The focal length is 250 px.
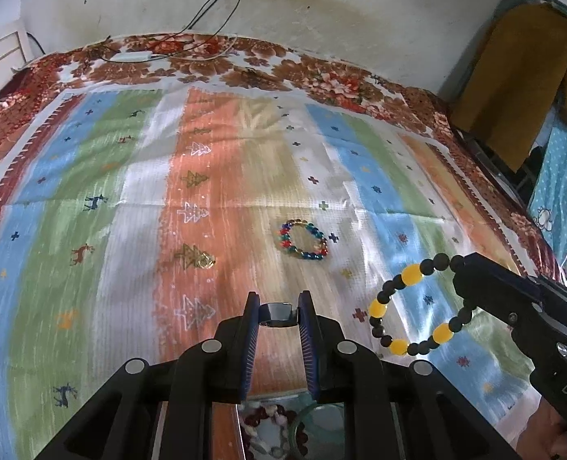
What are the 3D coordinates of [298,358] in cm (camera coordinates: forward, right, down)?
(23.1, 1.5, 13.0)

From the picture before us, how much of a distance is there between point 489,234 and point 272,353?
684mm

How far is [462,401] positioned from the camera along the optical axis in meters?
0.045

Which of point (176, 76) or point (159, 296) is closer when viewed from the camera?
point (159, 296)

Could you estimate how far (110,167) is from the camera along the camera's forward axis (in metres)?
0.313

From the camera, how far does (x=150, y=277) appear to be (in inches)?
9.34

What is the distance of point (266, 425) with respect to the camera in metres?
0.174

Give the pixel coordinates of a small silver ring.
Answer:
(277, 312)

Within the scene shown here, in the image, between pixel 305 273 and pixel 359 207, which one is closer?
pixel 305 273

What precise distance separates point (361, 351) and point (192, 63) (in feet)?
2.788

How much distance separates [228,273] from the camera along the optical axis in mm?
273

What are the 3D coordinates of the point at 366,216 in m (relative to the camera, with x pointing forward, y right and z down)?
(0.400, 0.137, -0.024)

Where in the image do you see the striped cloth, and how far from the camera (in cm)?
[69, 231], 23.2 cm

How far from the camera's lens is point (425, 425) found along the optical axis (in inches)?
1.61

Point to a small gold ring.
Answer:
[206,260]

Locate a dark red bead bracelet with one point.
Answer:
[270, 435]

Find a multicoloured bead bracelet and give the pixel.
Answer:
[303,240]

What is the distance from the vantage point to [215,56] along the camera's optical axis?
67.3 cm

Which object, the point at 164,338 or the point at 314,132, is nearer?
the point at 164,338

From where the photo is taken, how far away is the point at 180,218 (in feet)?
0.985

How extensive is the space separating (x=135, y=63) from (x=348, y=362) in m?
0.902

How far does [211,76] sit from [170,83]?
0.136m
